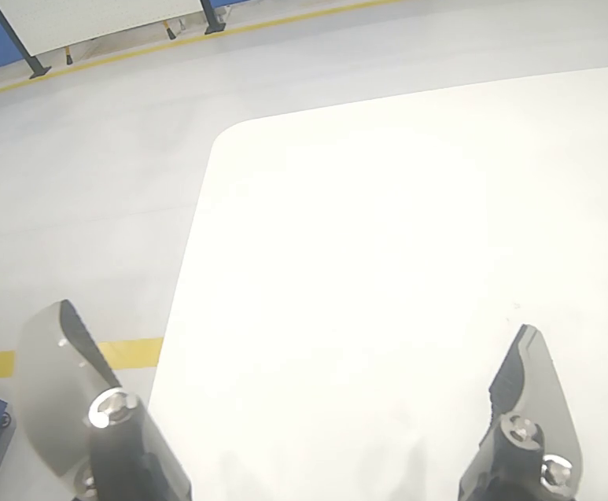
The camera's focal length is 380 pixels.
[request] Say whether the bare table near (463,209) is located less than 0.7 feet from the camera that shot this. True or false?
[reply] False
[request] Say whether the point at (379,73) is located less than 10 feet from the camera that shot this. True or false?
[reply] True
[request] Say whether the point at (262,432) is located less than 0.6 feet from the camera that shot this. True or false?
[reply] False
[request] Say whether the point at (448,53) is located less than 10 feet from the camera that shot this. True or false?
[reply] True
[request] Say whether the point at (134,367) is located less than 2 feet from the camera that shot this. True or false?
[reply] False
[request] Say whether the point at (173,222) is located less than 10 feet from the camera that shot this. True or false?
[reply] True
